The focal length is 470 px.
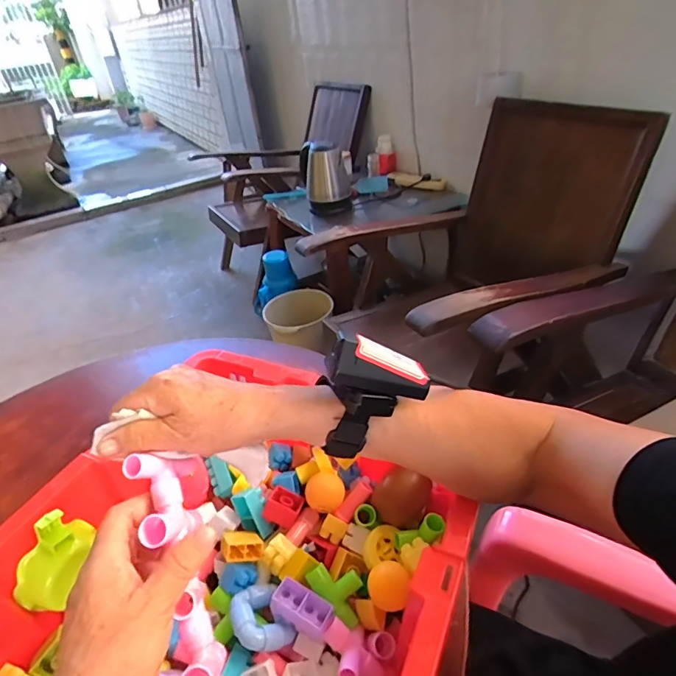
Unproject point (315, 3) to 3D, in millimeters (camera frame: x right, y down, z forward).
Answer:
(-94, -1402, 1962)

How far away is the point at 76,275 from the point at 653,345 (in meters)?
2.252

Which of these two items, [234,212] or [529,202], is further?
[234,212]

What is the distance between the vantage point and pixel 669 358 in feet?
3.091

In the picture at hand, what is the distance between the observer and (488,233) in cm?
120.9

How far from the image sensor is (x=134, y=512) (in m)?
0.305

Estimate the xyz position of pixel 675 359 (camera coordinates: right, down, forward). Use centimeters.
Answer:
(67.3, 4.3, 93.3)

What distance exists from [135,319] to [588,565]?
1794mm

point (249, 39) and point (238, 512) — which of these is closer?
point (238, 512)

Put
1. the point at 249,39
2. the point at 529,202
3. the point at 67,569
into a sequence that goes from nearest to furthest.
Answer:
the point at 67,569
the point at 529,202
the point at 249,39

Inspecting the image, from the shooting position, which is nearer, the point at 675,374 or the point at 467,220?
the point at 675,374

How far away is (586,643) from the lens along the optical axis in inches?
34.20

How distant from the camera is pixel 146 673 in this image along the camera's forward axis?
23.5 centimetres

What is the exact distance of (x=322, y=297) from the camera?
1.483 metres

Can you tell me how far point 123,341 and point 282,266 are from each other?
2.146 feet

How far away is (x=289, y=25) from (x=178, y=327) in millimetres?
1316

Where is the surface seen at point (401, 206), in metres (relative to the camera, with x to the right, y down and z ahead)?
(0.210, -0.433, 1.543)

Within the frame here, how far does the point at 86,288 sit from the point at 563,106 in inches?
76.71

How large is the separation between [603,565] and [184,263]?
2062 millimetres

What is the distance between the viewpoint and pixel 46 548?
1.266ft

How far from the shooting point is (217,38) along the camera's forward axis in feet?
7.950

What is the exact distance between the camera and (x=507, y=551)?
472 mm

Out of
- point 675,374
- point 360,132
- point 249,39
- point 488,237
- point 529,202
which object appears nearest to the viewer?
point 675,374
